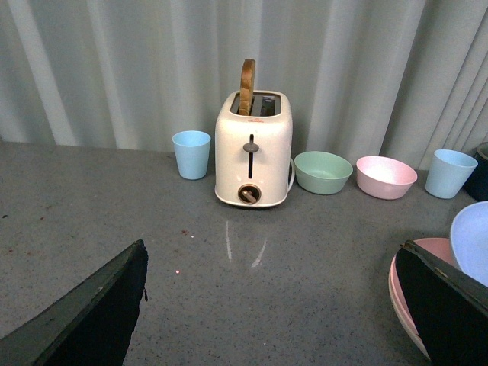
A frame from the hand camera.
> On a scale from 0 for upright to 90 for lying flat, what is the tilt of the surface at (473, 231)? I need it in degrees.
About 40 degrees.
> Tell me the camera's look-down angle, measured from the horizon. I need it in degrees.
About 30 degrees.
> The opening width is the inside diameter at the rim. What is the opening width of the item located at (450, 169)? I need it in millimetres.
About 76 millimeters.
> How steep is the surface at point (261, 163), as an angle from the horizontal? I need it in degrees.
About 90 degrees.
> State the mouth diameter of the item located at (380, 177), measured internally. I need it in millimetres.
About 116 millimeters.
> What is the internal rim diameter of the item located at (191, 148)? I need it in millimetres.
About 83 millimeters.
